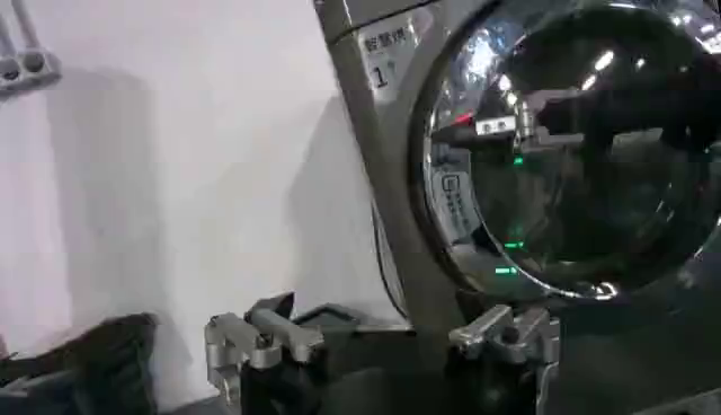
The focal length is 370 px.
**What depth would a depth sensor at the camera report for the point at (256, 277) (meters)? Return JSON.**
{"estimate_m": 1.38}

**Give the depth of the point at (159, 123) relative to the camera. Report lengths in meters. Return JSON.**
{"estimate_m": 1.41}

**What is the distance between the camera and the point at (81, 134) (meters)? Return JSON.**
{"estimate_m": 1.42}

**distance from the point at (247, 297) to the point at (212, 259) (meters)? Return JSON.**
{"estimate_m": 0.19}

